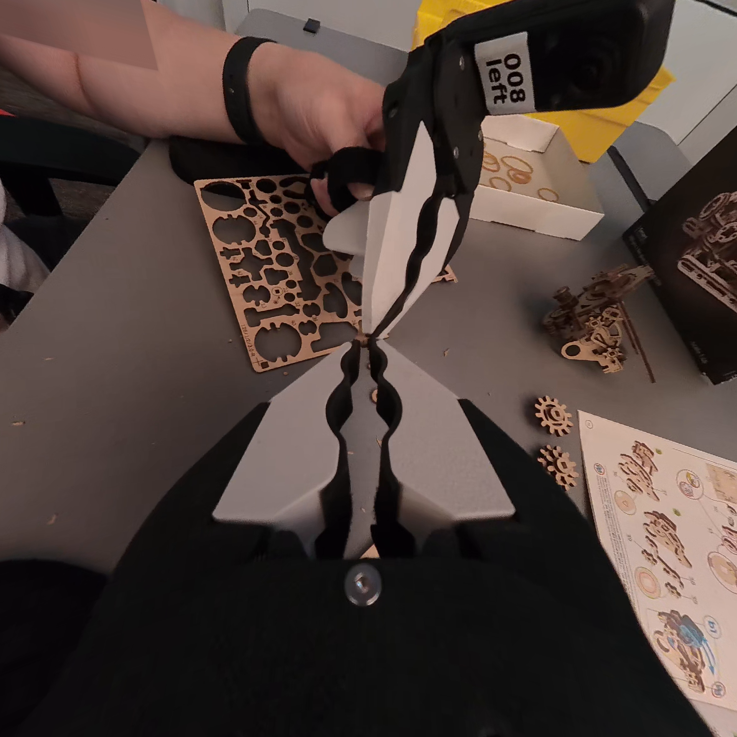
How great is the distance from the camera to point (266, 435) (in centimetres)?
8.3

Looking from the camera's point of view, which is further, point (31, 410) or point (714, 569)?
point (714, 569)

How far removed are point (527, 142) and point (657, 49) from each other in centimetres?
35.2

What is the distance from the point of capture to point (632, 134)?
54.4 cm

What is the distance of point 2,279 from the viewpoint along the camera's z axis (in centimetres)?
23.5

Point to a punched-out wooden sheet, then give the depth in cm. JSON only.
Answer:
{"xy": [271, 279], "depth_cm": 23.1}

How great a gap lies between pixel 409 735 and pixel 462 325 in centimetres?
24.2

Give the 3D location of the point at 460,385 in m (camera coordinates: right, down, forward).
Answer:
(0.067, 0.013, 0.226)

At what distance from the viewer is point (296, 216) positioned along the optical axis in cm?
24.9

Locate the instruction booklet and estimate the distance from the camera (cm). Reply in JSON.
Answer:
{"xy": [670, 538], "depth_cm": 19.7}

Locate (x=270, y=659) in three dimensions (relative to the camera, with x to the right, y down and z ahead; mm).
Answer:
(-13, 40, 42)

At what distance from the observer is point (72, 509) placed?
0.147 meters

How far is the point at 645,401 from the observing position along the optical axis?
25.5cm

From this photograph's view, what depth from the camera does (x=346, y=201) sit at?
0.581 feet

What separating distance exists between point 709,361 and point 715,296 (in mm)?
58

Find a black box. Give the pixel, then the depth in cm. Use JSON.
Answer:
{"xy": [698, 279], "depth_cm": 29.1}

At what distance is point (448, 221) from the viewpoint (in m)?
0.182

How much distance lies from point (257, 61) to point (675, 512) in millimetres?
417

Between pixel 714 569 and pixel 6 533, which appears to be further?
pixel 714 569

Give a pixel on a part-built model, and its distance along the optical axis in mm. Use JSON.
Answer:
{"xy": [590, 323], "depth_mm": 231}

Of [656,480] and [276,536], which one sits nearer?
[276,536]
